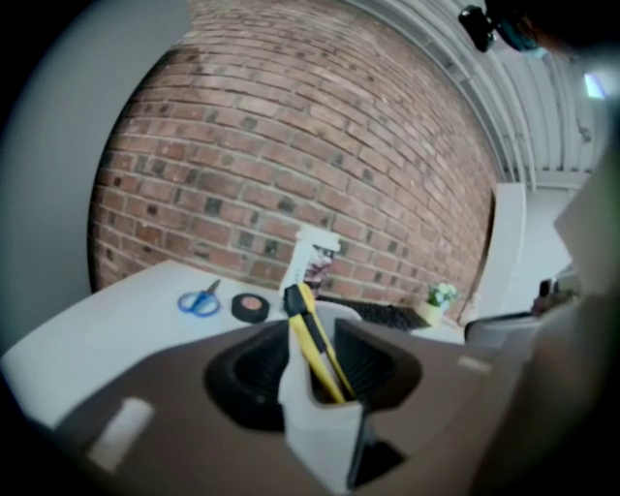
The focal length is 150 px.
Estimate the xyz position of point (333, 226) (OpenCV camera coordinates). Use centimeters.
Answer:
(6.2, -6.0, 39.1)

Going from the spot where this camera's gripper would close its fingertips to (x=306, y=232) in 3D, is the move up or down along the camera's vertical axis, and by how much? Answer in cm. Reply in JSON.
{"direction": "up", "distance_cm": 8.2}

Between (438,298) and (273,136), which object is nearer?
(273,136)

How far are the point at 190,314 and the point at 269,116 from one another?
463mm

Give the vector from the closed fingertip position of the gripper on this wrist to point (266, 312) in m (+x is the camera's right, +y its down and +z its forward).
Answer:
(-0.086, 0.062, 0.133)

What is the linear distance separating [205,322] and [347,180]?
44.3 cm

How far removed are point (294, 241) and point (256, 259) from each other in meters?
0.11

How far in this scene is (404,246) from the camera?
0.48 m

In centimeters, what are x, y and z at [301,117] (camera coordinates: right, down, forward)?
(-2.4, -34.8, 31.2)

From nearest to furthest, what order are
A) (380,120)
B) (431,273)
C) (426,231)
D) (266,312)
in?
(266,312) < (380,120) < (426,231) < (431,273)

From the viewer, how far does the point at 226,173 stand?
29.8cm

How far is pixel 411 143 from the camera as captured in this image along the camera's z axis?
41.1cm

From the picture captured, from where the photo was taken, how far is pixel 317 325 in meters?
0.12

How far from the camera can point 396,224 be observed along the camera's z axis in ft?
1.47

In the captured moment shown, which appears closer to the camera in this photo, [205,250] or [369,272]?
[205,250]

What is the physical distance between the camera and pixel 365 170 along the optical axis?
38.5 cm

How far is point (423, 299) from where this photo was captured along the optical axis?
0.58 meters

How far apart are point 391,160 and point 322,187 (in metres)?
0.27

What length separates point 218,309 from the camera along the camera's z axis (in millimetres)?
218

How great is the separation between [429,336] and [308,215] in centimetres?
51.1

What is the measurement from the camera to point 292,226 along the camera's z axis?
363 mm

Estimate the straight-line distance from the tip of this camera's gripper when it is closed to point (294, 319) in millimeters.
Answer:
30

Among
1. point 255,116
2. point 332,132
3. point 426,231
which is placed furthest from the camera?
point 426,231

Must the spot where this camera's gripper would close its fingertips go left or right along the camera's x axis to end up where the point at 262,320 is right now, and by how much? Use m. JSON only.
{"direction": "left", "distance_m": 0.092}

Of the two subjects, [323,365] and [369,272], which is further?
[369,272]

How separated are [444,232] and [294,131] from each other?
737 millimetres

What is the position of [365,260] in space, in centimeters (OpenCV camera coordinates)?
(17.2, 3.7, 44.0)
